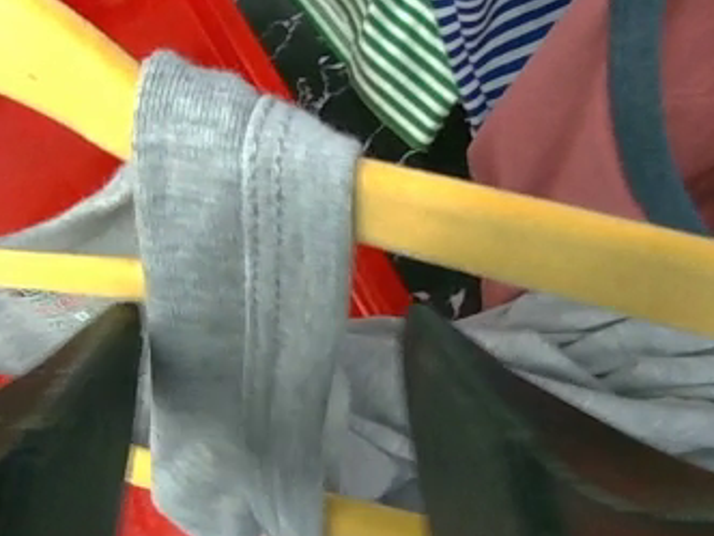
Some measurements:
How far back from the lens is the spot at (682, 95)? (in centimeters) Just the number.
30.9
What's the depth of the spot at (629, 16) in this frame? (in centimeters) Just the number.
23.4
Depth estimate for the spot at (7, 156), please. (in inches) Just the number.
21.5
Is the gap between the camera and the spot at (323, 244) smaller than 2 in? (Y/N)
N
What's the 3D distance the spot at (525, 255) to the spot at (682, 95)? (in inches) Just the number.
9.1
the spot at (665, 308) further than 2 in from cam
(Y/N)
Y
